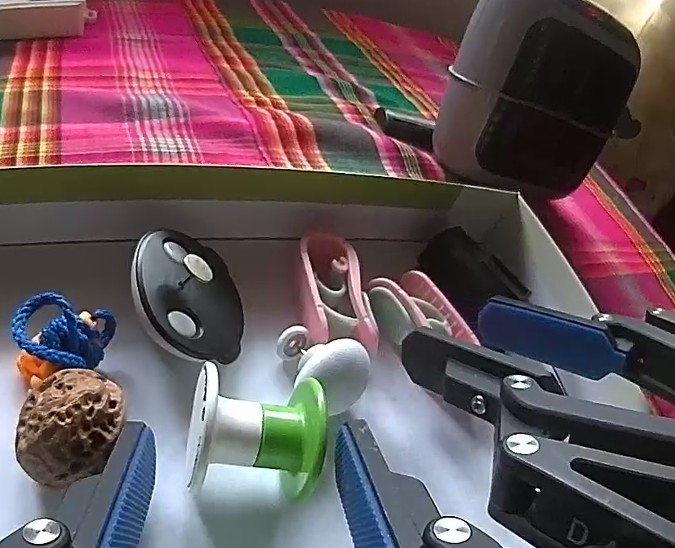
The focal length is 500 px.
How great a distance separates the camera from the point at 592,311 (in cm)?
19.4

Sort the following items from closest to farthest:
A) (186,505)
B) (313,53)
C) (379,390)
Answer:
1. (186,505)
2. (379,390)
3. (313,53)

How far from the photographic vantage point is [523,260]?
9.01 inches

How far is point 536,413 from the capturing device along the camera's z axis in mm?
107

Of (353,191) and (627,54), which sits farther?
(627,54)

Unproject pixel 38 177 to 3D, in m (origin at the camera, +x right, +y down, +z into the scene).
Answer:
(-0.093, -0.032, 0.137)

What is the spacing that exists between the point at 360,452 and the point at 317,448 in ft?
0.047

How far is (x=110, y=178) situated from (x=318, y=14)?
37.2cm

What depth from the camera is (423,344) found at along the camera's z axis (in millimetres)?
155

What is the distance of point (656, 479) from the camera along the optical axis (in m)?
0.076

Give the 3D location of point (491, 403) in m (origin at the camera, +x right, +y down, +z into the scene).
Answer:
(0.042, 0.033, 0.127)

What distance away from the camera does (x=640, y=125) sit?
0.662 meters

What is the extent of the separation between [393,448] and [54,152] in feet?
0.595

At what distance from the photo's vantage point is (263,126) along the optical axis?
0.250 meters

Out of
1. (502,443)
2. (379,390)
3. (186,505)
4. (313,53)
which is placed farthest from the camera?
(313,53)

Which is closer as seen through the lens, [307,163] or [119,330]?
[119,330]

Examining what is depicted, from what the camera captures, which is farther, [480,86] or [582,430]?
[480,86]

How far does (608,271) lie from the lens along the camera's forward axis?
11.88 inches

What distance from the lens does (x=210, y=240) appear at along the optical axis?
0.184 m

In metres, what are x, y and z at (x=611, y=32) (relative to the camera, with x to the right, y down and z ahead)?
(0.162, -0.136, 0.232)

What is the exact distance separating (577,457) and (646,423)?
0.022 metres

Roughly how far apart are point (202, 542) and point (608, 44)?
0.983 feet

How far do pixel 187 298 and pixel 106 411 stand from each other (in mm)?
46
